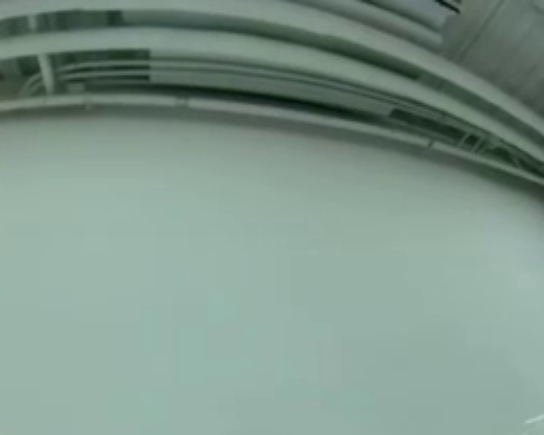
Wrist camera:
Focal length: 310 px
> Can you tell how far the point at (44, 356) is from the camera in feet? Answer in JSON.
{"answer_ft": 2.2}
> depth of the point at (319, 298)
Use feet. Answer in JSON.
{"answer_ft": 3.7}
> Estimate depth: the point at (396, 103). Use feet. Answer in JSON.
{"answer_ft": 5.9}
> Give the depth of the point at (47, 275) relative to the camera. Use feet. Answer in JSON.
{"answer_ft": 2.7}
